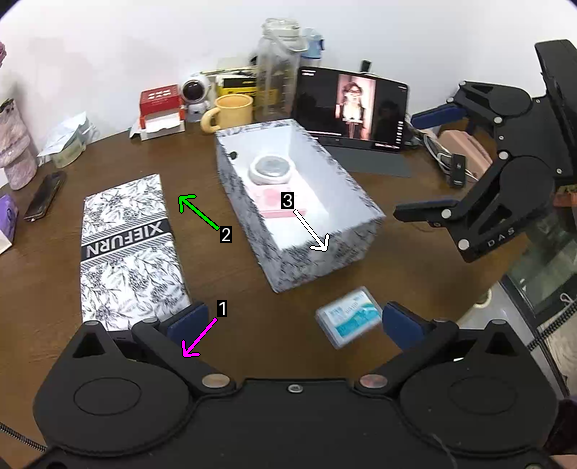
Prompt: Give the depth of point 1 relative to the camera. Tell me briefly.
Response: Point 1 sits about 7.1 cm away.

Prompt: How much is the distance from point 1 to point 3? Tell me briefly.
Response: 26.4 cm or so.

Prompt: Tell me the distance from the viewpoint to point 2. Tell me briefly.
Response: I'd say 45.6 cm.

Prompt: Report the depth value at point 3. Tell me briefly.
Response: Close to 32.5 cm.

